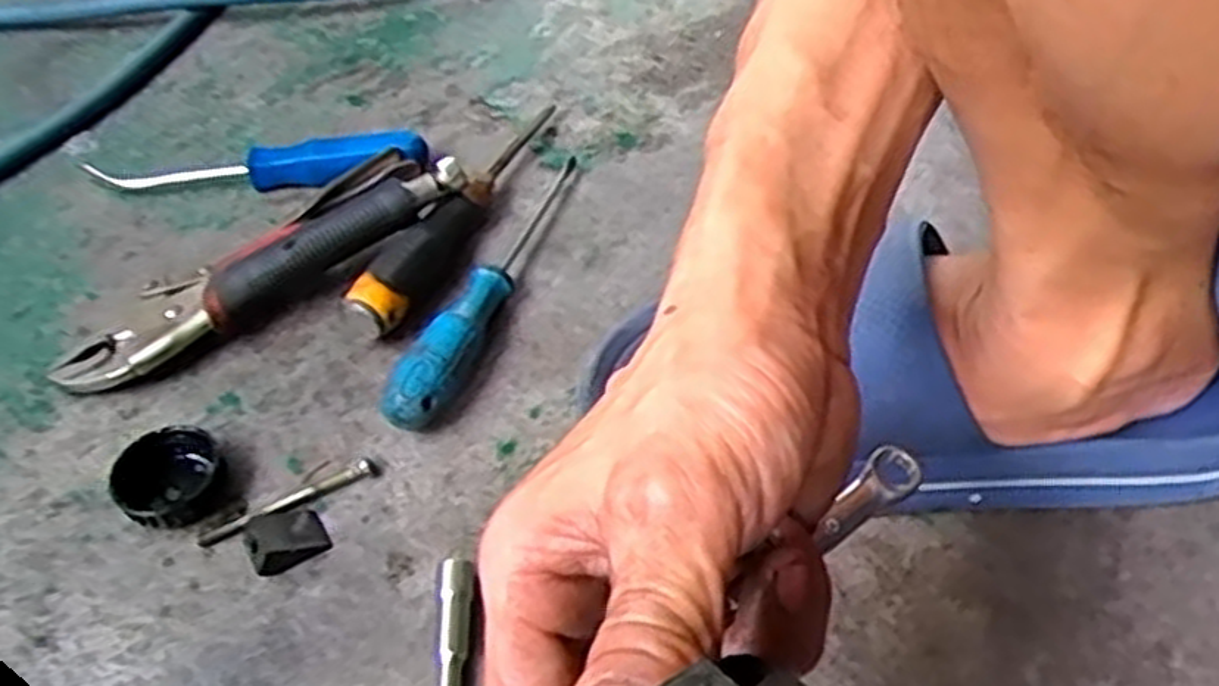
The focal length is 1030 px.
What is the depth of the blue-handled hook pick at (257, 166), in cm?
59.3
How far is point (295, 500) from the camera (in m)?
0.440
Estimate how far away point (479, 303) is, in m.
0.503
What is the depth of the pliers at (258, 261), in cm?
52.4
